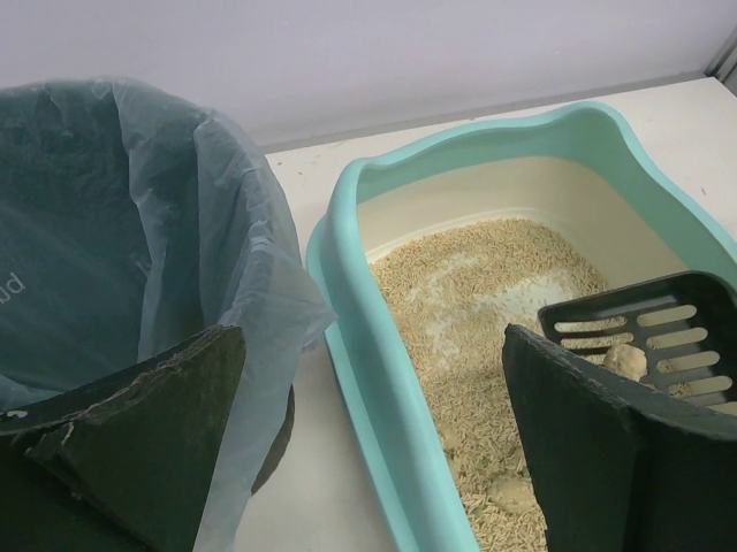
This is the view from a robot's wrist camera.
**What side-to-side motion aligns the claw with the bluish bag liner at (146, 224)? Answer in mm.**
138 millimeters to the left.

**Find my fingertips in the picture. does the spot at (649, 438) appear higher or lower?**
Lower.

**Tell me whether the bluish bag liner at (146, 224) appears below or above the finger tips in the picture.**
Above.

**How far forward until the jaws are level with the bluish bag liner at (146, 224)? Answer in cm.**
Roughly 11.9 centimeters.

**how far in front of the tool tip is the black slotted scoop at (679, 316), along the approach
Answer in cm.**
Roughly 8.5 centimeters.

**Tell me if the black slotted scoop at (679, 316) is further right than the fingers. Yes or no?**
Yes.

